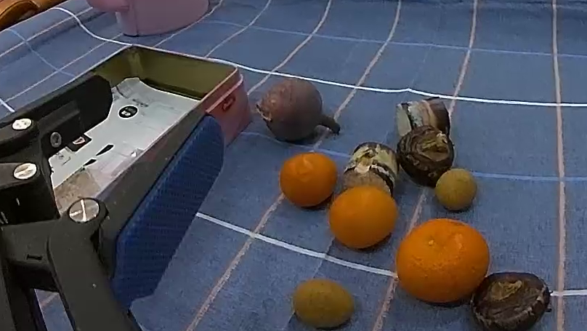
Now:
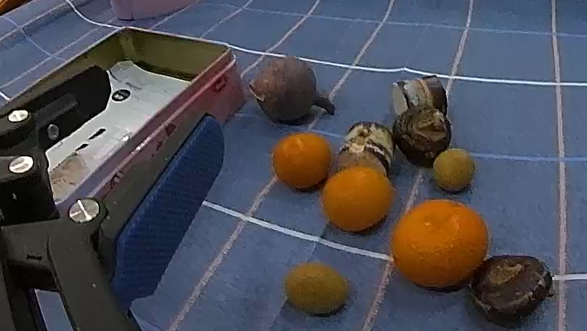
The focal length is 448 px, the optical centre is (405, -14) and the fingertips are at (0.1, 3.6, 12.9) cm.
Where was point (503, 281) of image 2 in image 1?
[503, 297]
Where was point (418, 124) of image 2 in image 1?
[422, 145]
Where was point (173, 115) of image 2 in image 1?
[179, 130]
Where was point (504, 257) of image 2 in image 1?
[505, 274]
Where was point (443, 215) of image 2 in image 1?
[446, 234]
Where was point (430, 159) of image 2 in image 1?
[433, 179]
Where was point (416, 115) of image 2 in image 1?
[420, 136]
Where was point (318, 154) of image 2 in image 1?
[324, 173]
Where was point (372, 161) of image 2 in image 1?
[377, 180]
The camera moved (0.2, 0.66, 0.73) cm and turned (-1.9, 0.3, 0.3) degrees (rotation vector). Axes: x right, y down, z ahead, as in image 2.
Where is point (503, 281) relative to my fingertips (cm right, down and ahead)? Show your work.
Match in image 1: (503, 297)
Lens distortion: too large to triangulate
Estimated depth ~ 16.4 cm
Right of the camera ~ 4.4 cm
Down from the camera ~ 13.1 cm
Offset = (right, down, depth) - fingertips = (4.4, 13.1, 16.4) - (0.1, 3.6, 12.9) = (4.3, 9.5, 3.5) cm
Would the fingertips close on that exact spot? no
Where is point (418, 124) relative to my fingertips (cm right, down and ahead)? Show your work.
Match in image 1: (422, 145)
Lens distortion: small
With the camera's turn undone = (422, 145) rotated by (1.9, -0.3, -0.3) degrees = (420, 128)
Parallax in y = 128 - 124 = 4 px, too small to triangulate
Estimated depth ~ 27.2 cm
Right of the camera ~ 0.9 cm
Down from the camera ~ 8.7 cm
Offset = (right, down, depth) - fingertips = (0.9, 8.7, 27.2) - (0.1, 3.6, 12.9) = (0.8, 5.1, 14.3) cm
Would the fingertips close on that exact spot? no
